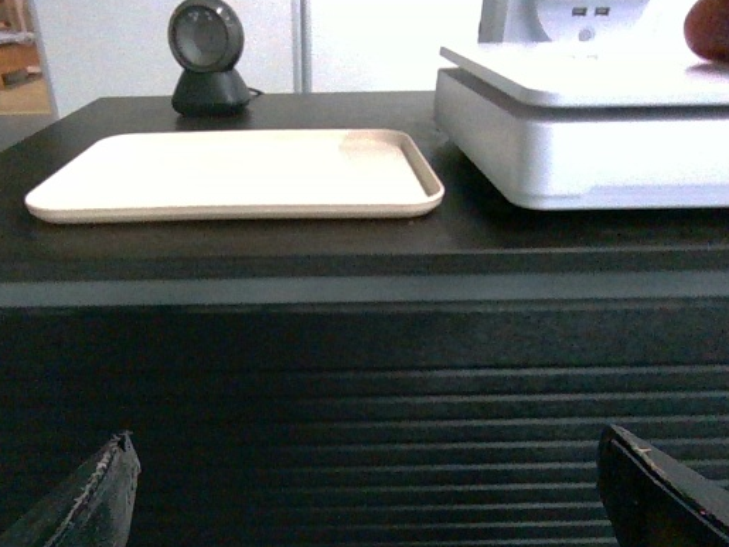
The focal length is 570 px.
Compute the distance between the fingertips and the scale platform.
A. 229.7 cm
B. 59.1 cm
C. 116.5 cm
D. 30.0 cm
D

